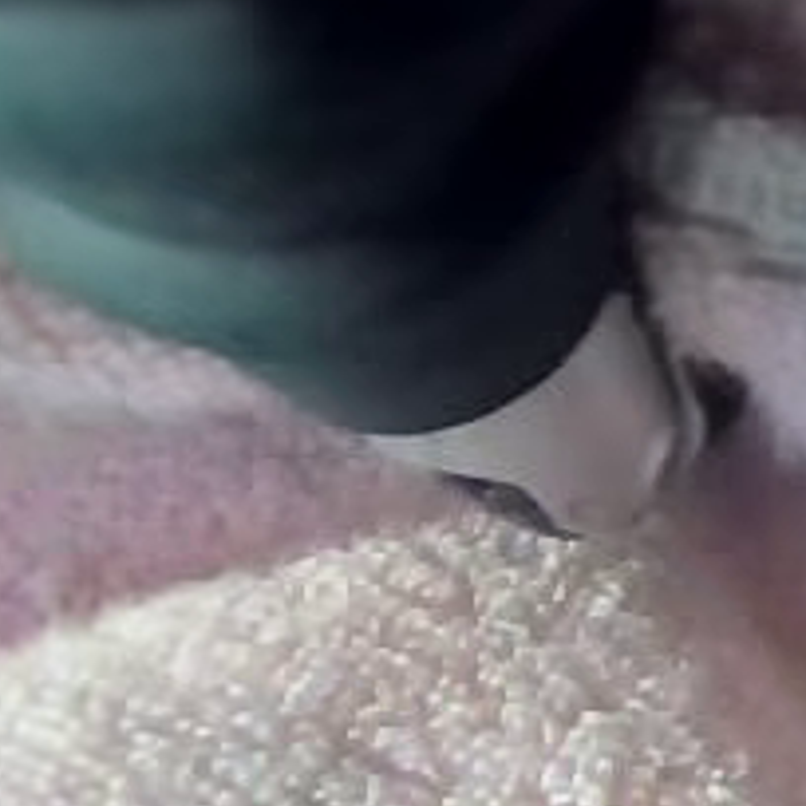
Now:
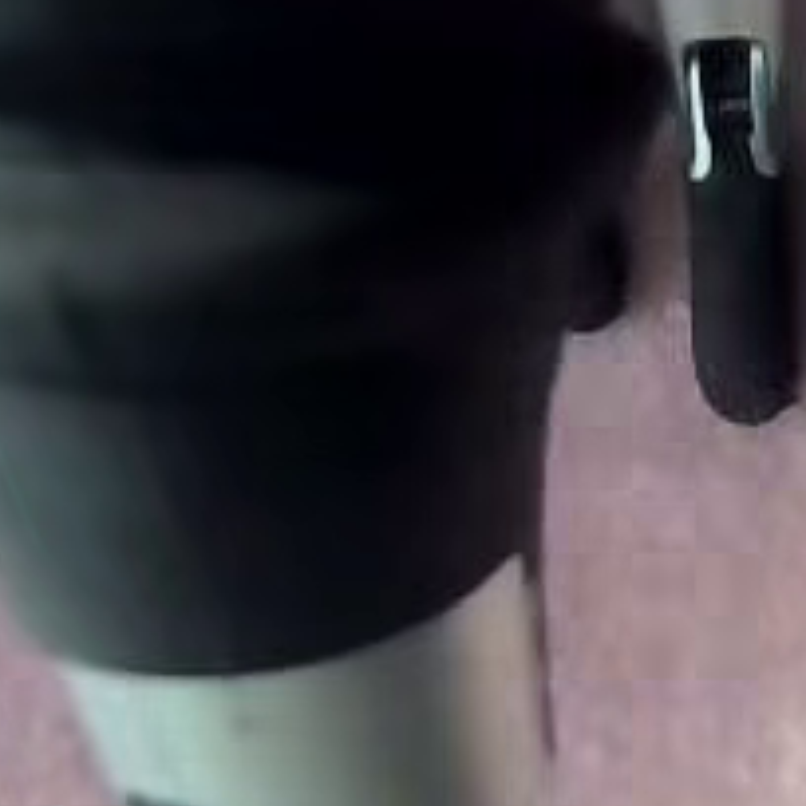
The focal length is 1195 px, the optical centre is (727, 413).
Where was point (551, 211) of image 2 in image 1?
on the gripper
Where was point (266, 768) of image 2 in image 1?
moved
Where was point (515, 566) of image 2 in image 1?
on the gripper
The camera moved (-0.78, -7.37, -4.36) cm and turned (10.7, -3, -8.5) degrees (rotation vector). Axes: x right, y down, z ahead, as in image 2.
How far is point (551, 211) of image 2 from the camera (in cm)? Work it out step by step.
In image 1: it moves with the camera, so can't triangulate
Depth by eye: about 5.5 cm
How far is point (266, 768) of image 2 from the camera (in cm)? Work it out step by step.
In image 1: it moved, so can't triangulate
Depth by eye: about 6.0 cm
